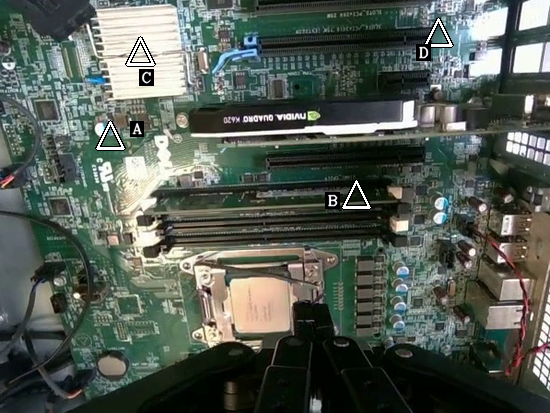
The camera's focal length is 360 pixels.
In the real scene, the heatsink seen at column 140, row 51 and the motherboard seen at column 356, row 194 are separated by 13.7cm, point to point.
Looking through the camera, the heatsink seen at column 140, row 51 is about 18.9cm away.
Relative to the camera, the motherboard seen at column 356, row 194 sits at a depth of 19.9cm.
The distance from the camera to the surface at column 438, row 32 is 18.9cm.
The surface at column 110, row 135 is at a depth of 21.1cm.
